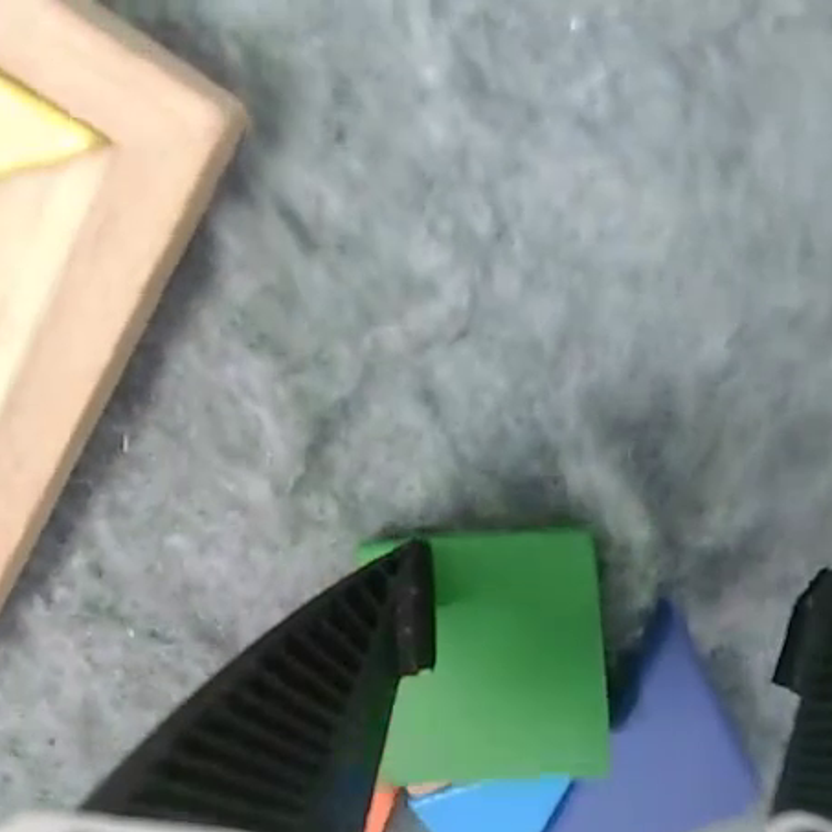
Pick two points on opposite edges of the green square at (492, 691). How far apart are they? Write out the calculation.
Real size ≈ 3.8 cm
Opposite edges: (485, 535), (496, 777)
Size in pixels = √((496 - 485)² + (777 - 535)²) = 242 px
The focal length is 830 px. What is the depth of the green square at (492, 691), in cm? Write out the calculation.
Distance = focal length · real size / size in pixels = 830 · 3.8 / 242 = 13.0 cm
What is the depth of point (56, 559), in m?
0.132
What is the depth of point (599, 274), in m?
0.110
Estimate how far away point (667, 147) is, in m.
0.104
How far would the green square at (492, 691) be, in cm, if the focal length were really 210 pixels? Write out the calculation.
Distance = focal length · real size / size in pixels = 210 · 3.8 / 242 = 3.3 cm
